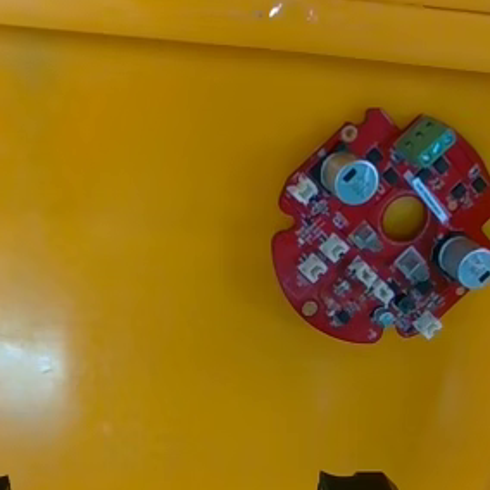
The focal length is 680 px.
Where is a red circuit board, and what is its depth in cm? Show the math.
Location: (461, 187)
Edge pixels: (299, 313), (468, 143)
Apparent span = sqrt((468 - 299)^2 + (313 - 143)^2) = 240 px
True span: about 9.0 cm
Distance from the camera = focal length * true span / apparent span = 680 * 9.0 / 240 = 25.5 cm
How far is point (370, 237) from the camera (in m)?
0.26
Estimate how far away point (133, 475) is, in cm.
30.9
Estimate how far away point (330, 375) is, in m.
0.29
